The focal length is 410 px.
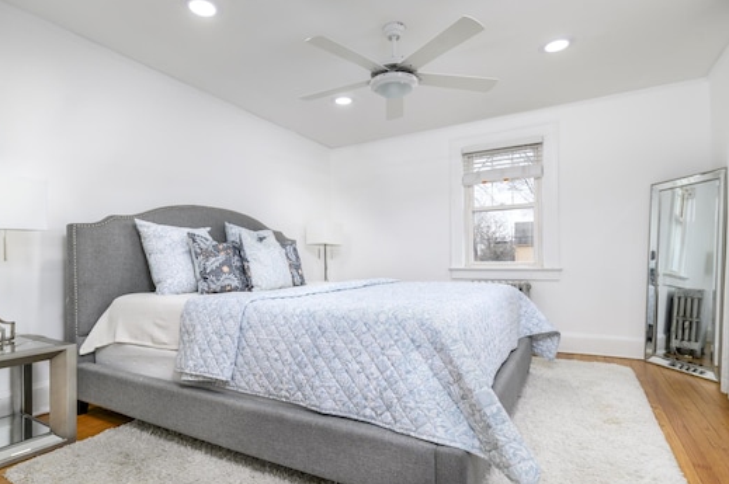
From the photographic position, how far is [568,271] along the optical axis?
407cm

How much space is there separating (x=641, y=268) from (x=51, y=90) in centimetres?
478

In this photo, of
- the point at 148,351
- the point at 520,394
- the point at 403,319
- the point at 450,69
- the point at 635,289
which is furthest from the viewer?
the point at 635,289

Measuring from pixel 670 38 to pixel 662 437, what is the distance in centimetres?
258

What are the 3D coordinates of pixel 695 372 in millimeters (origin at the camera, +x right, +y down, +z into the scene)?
(2513, 1001, 3200)

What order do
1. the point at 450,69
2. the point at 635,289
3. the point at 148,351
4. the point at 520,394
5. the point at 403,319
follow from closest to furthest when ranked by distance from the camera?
the point at 403,319 → the point at 148,351 → the point at 520,394 → the point at 450,69 → the point at 635,289

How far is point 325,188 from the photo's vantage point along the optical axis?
17.4 feet

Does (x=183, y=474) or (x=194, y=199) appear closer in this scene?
(x=183, y=474)

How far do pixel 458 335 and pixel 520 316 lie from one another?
5.44ft

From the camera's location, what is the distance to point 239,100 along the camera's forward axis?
3.81 m

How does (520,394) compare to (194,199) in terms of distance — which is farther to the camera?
(194,199)

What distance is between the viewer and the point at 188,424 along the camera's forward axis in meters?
1.86

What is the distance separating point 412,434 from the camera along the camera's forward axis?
4.39 feet

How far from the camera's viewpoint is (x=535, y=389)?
2.78 metres

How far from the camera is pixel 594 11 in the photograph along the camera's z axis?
102 inches

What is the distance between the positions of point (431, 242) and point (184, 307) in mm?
3219

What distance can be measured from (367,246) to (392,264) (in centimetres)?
41

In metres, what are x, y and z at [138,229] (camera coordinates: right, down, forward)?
(-1.55, -0.08, 2.75)

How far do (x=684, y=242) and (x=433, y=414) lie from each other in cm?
320

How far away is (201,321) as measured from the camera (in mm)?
1875

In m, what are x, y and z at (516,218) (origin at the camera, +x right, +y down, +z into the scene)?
(1.59, -0.24, 4.45)

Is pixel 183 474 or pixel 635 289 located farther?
pixel 635 289

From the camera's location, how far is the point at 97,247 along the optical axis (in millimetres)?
2505
